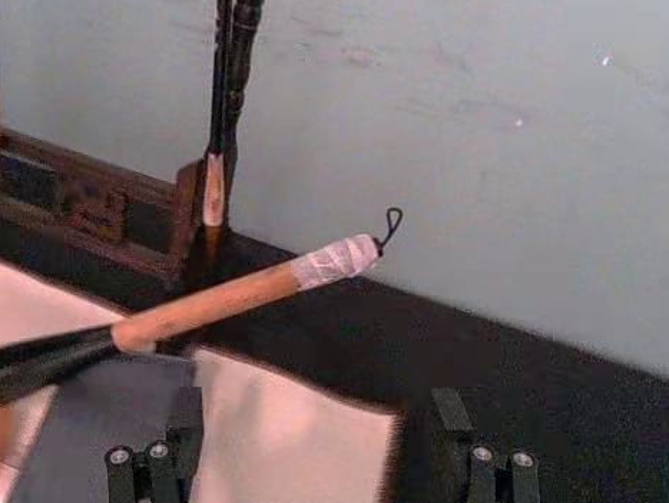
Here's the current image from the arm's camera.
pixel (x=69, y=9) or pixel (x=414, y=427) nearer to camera Pixel (x=414, y=427).
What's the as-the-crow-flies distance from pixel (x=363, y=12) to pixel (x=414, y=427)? 278 millimeters.
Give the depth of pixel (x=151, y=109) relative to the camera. 464 millimeters.
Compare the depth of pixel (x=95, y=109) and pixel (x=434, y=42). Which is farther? Pixel (x=95, y=109).
